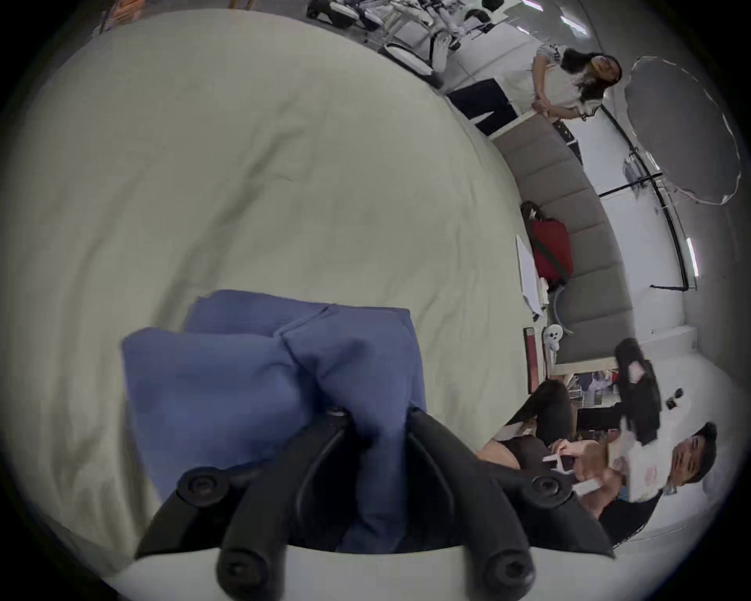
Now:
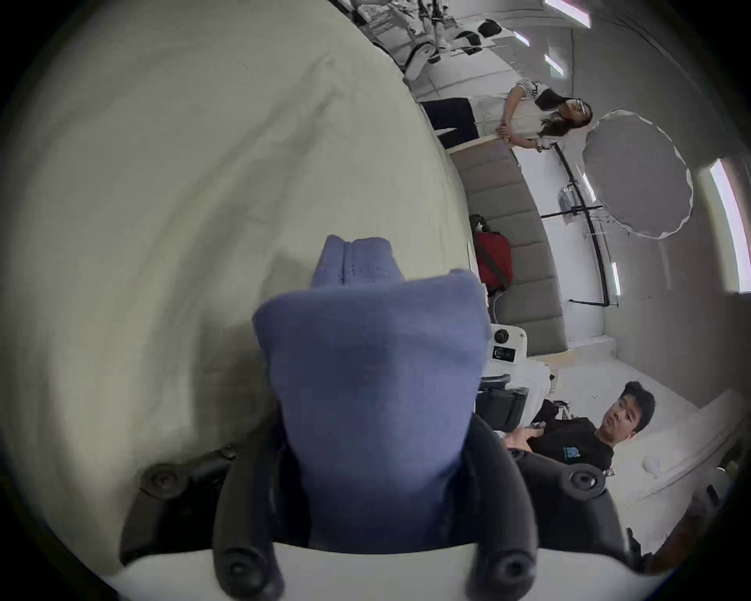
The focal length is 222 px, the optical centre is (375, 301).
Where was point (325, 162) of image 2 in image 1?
[269, 219]
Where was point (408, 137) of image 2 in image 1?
[411, 140]
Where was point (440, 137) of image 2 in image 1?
[478, 125]
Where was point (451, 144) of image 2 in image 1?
[492, 129]
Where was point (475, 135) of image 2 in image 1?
[514, 115]
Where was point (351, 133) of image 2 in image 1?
[308, 173]
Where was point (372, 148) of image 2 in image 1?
[339, 176]
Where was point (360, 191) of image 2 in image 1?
[312, 230]
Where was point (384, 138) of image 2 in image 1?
[363, 156]
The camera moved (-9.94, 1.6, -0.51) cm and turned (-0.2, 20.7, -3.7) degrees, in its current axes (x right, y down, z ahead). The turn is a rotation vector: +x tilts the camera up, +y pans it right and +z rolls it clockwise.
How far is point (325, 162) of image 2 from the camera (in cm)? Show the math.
Match in image 1: (269, 219)
Lens distortion: too large to triangulate
Estimated depth ≈ 12.4 cm
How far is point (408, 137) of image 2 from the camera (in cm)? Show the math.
Match in image 1: (411, 140)
Lens distortion: too large to triangulate
Estimated depth ≈ 34.1 cm
